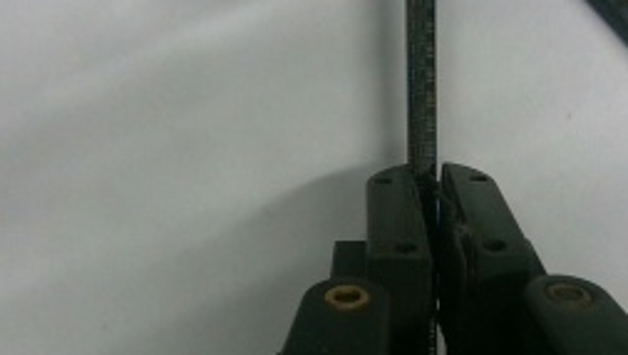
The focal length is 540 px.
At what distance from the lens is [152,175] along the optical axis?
0.13 meters

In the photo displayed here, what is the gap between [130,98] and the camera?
0.13 meters

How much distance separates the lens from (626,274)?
11.1cm

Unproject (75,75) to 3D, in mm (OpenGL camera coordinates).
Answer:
(-56, 24, -135)

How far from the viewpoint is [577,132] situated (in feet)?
0.38

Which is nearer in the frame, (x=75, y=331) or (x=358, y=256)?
(x=358, y=256)

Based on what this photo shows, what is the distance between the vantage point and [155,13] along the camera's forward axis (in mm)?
134

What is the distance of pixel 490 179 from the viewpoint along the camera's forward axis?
0.346 ft

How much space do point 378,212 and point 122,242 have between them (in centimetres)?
6.7

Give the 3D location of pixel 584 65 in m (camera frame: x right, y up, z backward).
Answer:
(0.062, 0.026, -0.118)

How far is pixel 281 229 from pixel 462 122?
4.8cm

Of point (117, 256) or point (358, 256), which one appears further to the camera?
point (117, 256)

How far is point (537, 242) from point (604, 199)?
1.8 cm

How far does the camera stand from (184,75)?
131mm

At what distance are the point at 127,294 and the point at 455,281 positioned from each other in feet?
0.26

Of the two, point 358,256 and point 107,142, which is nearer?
point 358,256

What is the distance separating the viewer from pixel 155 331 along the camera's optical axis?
12.4 cm

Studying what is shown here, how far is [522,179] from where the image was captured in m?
0.12

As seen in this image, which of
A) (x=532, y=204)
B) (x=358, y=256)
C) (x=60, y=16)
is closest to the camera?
(x=358, y=256)

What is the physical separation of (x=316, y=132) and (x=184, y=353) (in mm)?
58

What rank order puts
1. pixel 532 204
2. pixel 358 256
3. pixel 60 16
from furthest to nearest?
pixel 60 16
pixel 532 204
pixel 358 256

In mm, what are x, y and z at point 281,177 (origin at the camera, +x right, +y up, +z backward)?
(-7, 0, -125)
